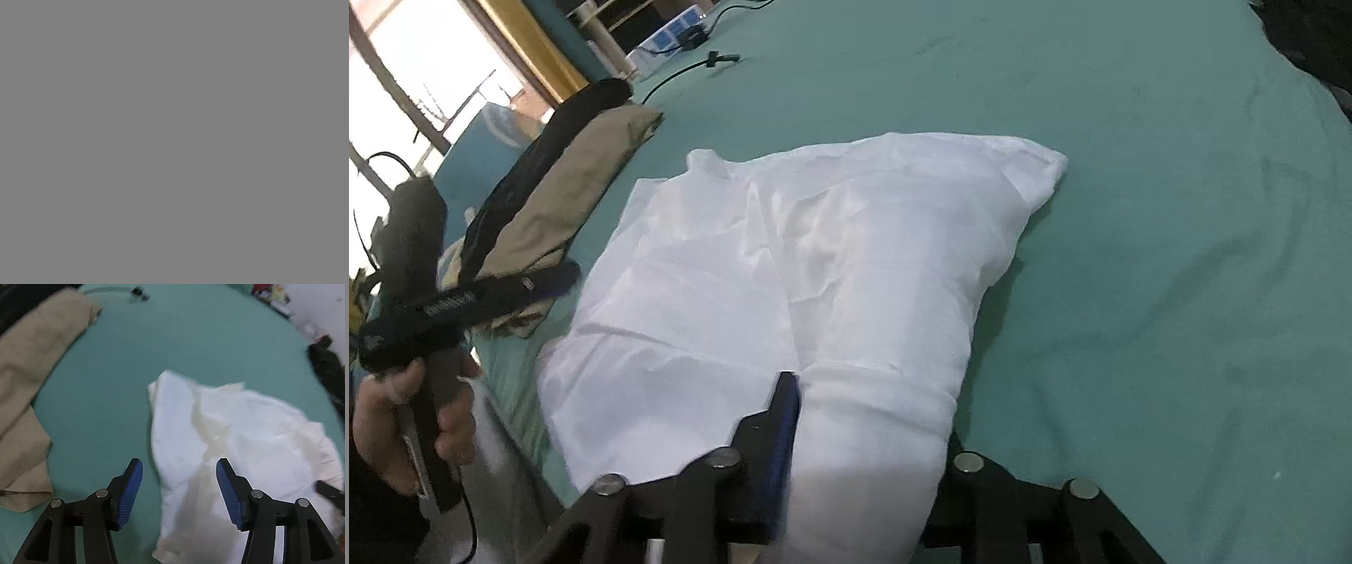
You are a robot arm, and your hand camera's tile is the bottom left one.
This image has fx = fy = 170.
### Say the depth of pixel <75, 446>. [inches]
4.9

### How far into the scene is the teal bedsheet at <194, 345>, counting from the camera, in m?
0.244

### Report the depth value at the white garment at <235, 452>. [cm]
16.9

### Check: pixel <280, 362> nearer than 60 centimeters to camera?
Yes.

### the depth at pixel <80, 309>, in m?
0.162

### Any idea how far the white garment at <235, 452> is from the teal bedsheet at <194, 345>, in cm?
17.7

